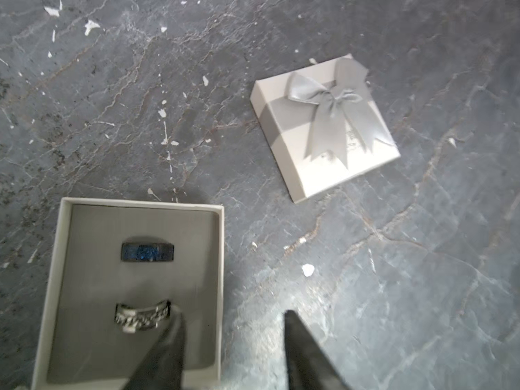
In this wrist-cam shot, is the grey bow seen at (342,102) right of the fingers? yes
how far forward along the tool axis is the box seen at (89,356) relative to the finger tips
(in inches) About 0.3 inches, forward only.
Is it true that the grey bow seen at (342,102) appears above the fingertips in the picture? Yes.
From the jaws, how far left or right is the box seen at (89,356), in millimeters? Roughly 73 millimeters left for the box seen at (89,356).
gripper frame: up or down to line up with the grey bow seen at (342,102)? In the tool frame, pointing straight at the grey bow seen at (342,102) requires the gripper to move up.
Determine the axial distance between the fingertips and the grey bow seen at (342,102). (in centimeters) 9.1 centimeters along the approach axis.
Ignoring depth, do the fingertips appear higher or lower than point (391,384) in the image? In the image, the fingertips appear higher than point (391,384).
